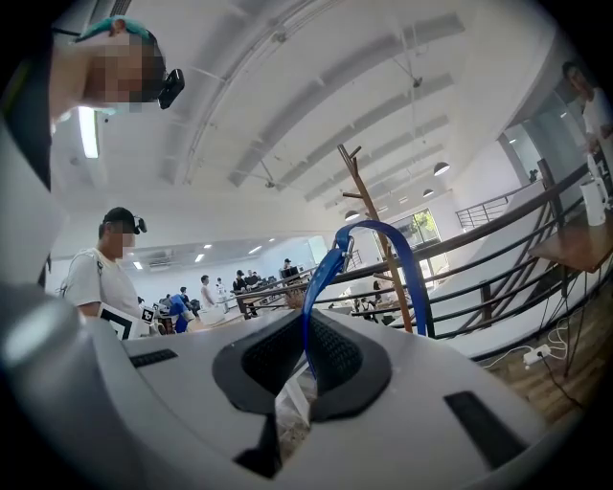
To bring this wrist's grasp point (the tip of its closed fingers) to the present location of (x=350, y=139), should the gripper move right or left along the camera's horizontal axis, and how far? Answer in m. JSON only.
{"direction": "right", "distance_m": 1.078}

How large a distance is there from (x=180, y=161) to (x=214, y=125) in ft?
2.933

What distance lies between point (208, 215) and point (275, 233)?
1.898 meters

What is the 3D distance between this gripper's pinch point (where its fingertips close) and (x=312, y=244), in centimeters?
582.8

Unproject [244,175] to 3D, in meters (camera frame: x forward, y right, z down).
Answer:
(3.148, -1.484, -1.585)

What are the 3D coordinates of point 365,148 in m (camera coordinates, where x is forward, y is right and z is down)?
(3.749, 1.761, -2.791)

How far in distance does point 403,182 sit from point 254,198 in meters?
6.015

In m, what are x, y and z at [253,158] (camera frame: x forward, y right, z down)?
(2.796, -1.157, -1.811)

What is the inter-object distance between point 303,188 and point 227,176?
8.694 ft

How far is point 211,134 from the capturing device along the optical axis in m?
1.727

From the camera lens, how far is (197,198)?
275.1cm

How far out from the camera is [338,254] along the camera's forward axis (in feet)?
0.349

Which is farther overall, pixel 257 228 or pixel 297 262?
pixel 297 262

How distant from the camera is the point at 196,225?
2.651 meters

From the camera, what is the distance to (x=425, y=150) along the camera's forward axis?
3779mm

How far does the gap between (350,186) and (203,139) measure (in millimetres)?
5090

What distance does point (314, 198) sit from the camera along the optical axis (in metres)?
5.616

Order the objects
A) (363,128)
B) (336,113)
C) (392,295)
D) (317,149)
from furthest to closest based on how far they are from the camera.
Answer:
(392,295) → (317,149) → (363,128) → (336,113)

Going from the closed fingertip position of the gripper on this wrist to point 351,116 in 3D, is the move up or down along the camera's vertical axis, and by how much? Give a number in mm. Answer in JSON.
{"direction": "up", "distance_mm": 2826}

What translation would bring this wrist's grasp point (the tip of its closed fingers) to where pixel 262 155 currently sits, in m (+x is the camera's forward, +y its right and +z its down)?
(2.623, -0.915, -1.872)

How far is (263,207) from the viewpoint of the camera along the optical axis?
412.0 centimetres

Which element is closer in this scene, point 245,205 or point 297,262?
point 245,205

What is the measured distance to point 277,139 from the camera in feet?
8.045

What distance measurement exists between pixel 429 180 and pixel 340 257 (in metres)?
7.625

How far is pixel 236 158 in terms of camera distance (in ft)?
8.740

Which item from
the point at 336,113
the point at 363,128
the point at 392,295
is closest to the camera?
the point at 336,113

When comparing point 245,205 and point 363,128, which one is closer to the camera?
point 363,128
